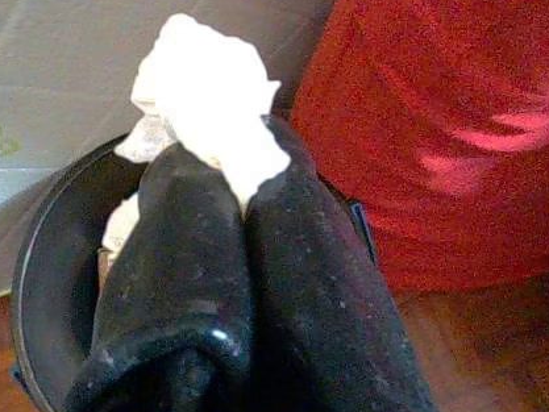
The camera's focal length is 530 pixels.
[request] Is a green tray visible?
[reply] no
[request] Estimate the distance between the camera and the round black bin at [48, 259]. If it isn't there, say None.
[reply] 48 cm
